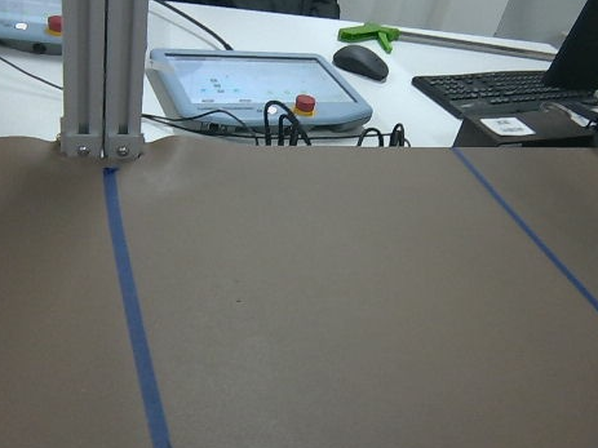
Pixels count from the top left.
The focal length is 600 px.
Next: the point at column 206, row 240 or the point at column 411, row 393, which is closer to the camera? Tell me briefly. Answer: The point at column 411, row 393 is nearer.
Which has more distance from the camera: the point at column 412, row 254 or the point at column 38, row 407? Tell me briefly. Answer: The point at column 412, row 254 is farther.
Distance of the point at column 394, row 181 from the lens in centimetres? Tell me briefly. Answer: 62.8 centimeters from the camera.
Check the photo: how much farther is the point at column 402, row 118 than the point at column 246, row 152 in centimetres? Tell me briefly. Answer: About 38.6 centimeters.
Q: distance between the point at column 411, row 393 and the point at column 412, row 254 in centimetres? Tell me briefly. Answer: I get 15.5 centimeters.
